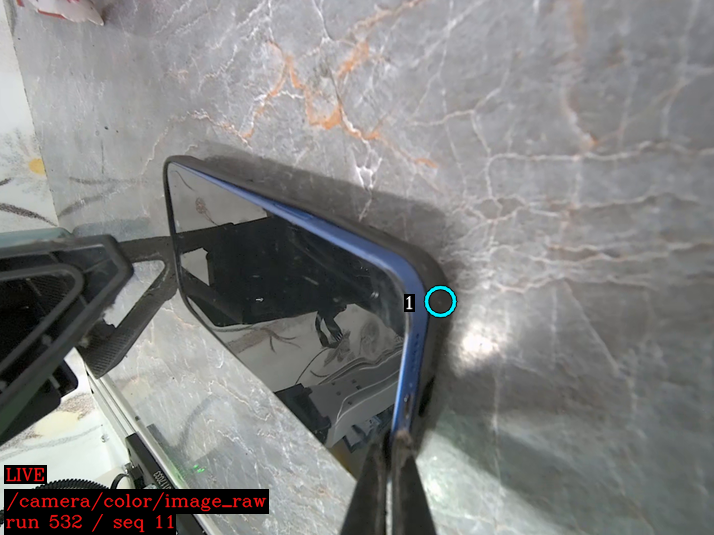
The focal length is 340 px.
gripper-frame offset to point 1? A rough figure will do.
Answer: Right 1cm, up 4cm, forward 1cm.
